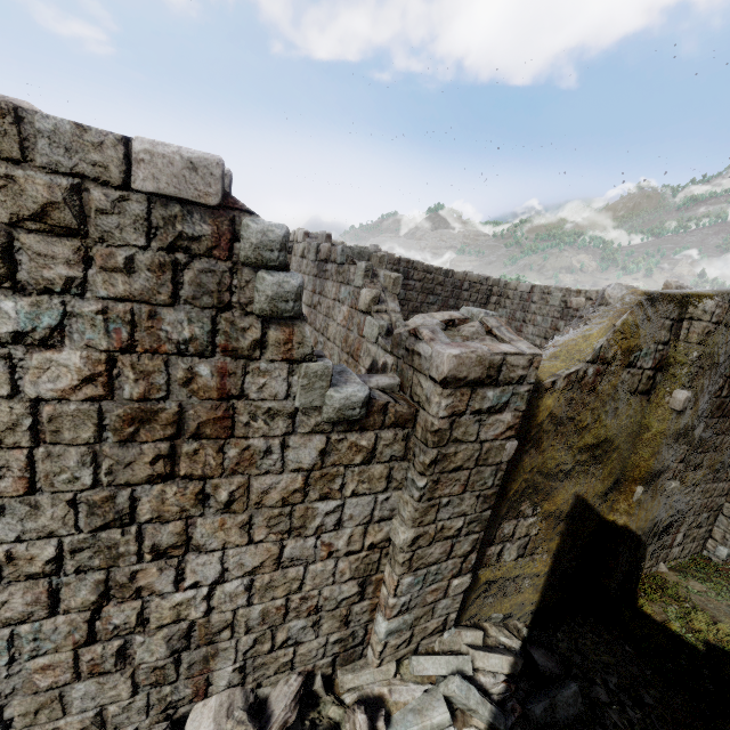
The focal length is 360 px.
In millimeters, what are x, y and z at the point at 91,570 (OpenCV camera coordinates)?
(-2454, 1850, 3279)

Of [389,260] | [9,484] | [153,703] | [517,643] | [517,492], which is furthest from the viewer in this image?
[389,260]

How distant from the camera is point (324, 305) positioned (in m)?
8.66

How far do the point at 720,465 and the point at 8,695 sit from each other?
1236 cm

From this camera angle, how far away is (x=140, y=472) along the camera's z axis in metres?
3.20

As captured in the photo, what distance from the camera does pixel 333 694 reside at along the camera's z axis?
4891mm

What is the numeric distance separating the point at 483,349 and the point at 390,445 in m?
1.47

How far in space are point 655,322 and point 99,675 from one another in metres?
8.14

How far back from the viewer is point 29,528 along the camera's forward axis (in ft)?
9.81

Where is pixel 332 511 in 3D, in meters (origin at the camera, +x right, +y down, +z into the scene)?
(-0.37, 1.65, 4.12)

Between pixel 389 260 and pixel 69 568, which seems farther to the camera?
pixel 389 260

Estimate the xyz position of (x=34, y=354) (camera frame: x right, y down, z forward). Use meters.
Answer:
(-2.42, -0.08, 2.67)

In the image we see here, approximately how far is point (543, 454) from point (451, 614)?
106 inches

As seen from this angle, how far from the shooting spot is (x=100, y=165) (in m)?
2.53

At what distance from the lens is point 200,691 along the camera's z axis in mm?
4160

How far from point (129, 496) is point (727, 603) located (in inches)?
453

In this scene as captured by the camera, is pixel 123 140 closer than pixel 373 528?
Yes

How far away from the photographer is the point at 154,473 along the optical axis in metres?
3.25

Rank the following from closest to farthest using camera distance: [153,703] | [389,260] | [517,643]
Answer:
[153,703] < [517,643] < [389,260]

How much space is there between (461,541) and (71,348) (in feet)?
15.5

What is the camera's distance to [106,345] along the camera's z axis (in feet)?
9.27

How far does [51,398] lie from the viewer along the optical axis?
279 cm

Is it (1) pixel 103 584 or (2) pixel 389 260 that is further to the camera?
(2) pixel 389 260
